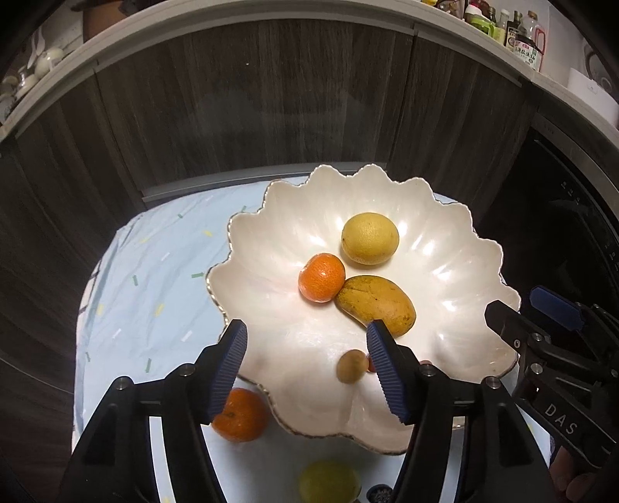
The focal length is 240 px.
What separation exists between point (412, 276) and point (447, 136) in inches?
16.81

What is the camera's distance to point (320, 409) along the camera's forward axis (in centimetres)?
14.8

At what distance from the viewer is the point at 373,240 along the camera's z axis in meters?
0.220

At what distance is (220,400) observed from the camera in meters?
0.073

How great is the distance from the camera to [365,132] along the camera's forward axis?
0.430 meters

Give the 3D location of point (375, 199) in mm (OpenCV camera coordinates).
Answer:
(85, -79, 276)

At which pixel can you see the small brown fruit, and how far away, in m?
(351, 366), 0.172 m

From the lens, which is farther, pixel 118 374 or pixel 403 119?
pixel 403 119

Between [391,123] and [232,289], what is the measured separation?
454 mm

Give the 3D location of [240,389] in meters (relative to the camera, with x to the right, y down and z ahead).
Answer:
(-0.052, 0.100, 0.165)

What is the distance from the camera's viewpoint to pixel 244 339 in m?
0.114

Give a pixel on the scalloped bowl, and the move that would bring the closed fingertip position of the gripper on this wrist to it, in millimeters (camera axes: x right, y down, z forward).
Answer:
(445, 240), offset (166, -62, 117)

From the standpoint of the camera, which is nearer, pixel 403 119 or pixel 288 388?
pixel 288 388

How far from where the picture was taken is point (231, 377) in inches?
3.55

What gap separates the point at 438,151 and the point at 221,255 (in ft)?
1.782

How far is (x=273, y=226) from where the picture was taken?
24.4 cm

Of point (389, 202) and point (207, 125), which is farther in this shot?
point (207, 125)

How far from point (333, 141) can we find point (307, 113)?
8.6 cm

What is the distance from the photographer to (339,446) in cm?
15.6
